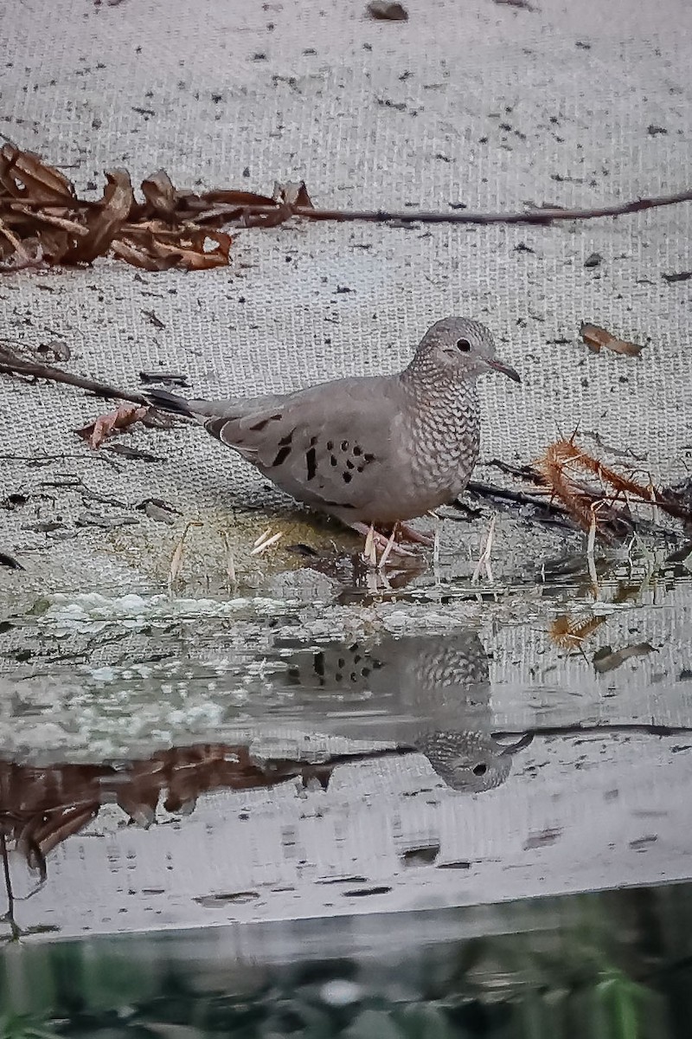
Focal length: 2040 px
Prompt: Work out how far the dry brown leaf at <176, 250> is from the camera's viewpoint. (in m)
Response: 0.990 m

